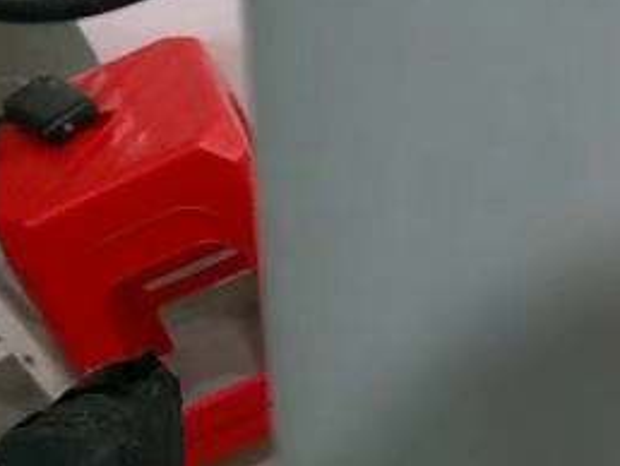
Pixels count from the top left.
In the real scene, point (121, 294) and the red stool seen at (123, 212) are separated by 13.8 centimetres, point to point.
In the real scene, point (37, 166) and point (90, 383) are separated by 87.5 centimetres, point to point.
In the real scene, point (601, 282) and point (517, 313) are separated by 0.8 centimetres, point to point.
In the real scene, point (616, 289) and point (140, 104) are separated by 92.2 centimetres, point to point.
